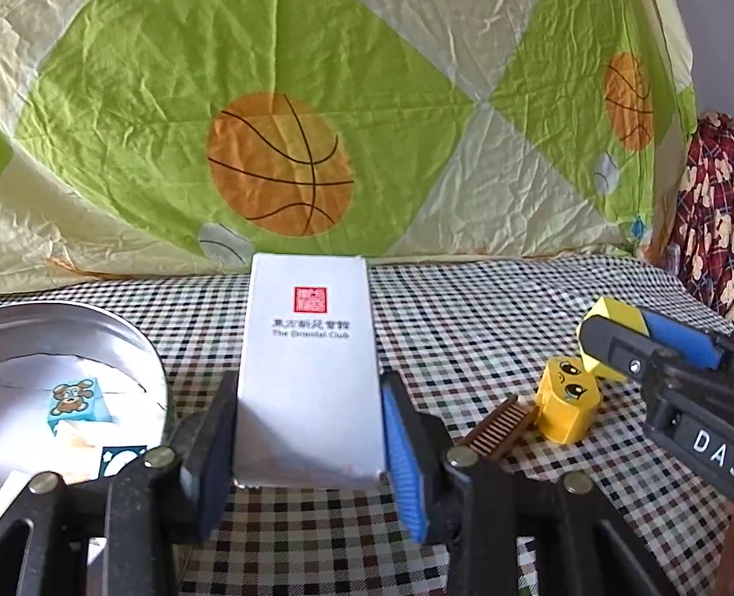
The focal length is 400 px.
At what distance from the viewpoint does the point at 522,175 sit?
0.475 meters

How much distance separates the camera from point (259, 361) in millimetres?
109

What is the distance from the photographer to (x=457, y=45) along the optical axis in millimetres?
382

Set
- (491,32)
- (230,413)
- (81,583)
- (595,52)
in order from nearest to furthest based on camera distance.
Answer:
1. (81,583)
2. (230,413)
3. (491,32)
4. (595,52)

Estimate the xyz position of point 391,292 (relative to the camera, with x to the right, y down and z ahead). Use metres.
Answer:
(0.027, -0.005, 0.426)

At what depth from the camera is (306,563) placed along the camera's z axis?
152 mm

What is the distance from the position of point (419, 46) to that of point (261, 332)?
394mm

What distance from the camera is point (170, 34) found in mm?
289

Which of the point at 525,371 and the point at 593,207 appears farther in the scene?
the point at 593,207

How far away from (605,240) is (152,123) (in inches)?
25.24

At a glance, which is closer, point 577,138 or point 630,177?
point 577,138

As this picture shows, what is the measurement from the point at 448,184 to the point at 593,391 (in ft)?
0.989

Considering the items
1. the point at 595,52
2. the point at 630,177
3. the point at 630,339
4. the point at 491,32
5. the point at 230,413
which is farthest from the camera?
the point at 630,177

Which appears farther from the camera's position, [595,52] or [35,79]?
[595,52]

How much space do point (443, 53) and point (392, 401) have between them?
41.7 cm

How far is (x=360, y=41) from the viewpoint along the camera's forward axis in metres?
0.352

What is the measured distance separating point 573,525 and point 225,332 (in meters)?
0.322

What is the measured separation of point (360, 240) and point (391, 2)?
0.913 feet

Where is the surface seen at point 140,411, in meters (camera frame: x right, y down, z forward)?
(-0.141, 0.074, 0.216)

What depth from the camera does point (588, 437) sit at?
0.230m

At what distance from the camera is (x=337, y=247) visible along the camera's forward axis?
1.497 ft

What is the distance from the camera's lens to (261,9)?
308mm

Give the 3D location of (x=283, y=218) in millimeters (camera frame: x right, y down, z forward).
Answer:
(-89, -86, 415)
